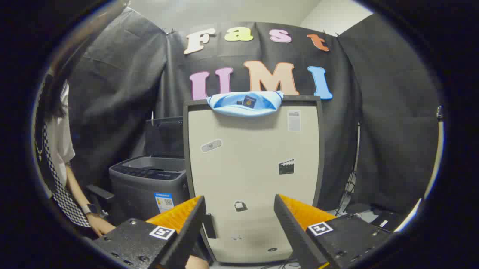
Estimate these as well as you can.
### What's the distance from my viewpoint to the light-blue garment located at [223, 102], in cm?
~30.6 centimeters.

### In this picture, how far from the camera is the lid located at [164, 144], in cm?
~63.9 centimeters.

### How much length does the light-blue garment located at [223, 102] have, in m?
~0.158 meters.

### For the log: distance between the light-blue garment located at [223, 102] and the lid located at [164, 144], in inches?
~19.7 inches.

